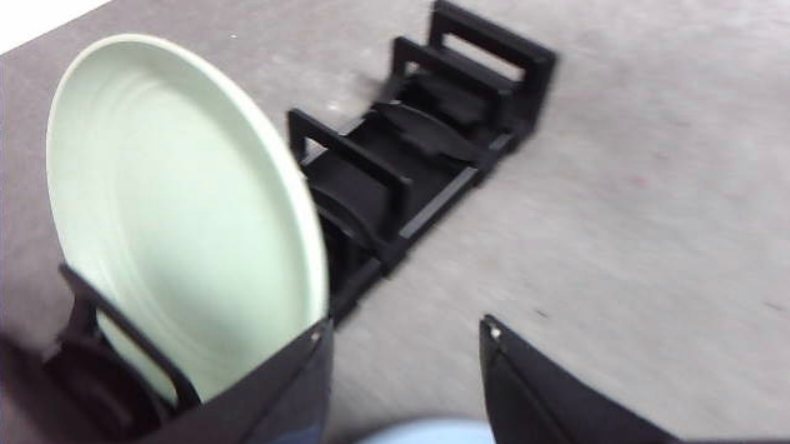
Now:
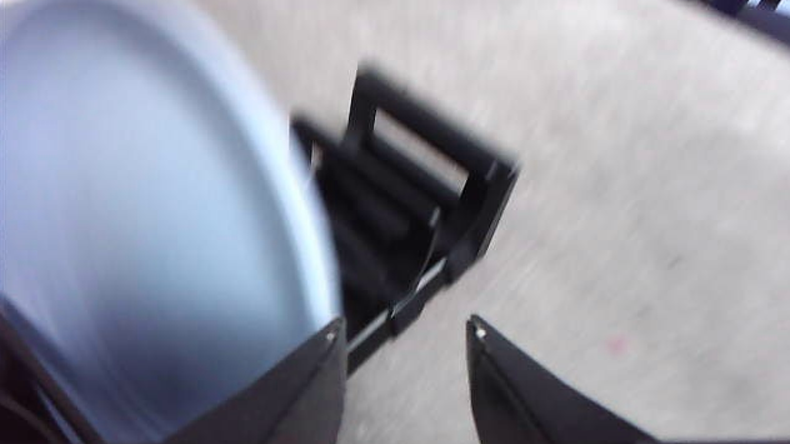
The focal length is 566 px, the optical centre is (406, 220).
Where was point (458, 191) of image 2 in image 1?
[515, 81]
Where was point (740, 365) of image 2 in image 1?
[735, 187]
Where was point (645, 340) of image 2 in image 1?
[662, 176]
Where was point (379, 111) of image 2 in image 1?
[451, 30]
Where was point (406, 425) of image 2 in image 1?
[497, 236]
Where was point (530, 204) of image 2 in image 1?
[568, 95]
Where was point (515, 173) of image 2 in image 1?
[557, 59]
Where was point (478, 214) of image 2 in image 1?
[531, 94]
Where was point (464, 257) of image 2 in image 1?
[523, 130]
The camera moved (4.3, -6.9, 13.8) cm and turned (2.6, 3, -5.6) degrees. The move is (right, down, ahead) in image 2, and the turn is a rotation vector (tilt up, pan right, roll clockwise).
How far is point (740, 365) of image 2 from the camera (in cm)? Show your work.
Match in image 1: (735, 187)
Lens distortion: small
Corrected for the turn = (735, 187) rotated by (-2.6, -3, 5.6) degrees = (697, 243)
Disparity in y = 243 - 365 = -122 px
Pixels from centre = 243 - 220 = 23 px
Depth = (focal length × move down - pixels from centre × move ahead) / disparity = (566 × (-6.9) - 23 × 13.8) / (-122) = (-3905.4 - 317.4) / (-122) = -4222.8 / (-122) = 34.6 cm
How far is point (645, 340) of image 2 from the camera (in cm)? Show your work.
Match in image 1: (662, 176)
Lens distortion: small
Corrected for the turn = (662, 176) rotated by (-2.6, -3, 5.6) degrees = (629, 226)
Disparity in y = 226 - 340 = -114 px
Pixels from centre = 226 - 220 = 6 px
Depth = (focal length × move down - pixels from centre × move ahead) / disparity = (566 × (-6.9) - 6 × 13.8) / (-114) = (-3905.4 - 82.8) / (-114) = -3988.2 / (-114) = 35.0 cm
